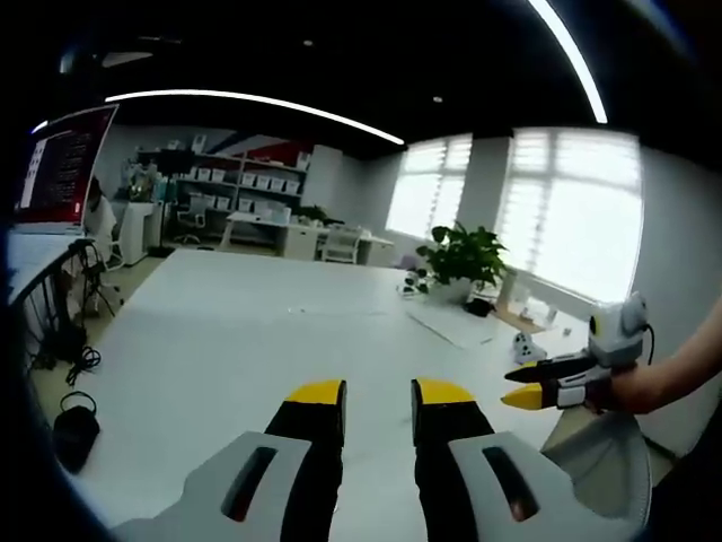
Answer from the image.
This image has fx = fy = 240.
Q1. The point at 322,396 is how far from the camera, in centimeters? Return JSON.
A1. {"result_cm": 8.9}

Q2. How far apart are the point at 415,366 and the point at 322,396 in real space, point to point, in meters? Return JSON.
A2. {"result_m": 0.422}

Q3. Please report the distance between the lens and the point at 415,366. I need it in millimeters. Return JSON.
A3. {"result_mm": 472}

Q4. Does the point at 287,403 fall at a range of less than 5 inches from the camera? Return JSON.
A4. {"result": true}

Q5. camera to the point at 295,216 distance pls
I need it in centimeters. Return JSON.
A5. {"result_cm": 344.5}

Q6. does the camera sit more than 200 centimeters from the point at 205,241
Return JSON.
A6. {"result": true}

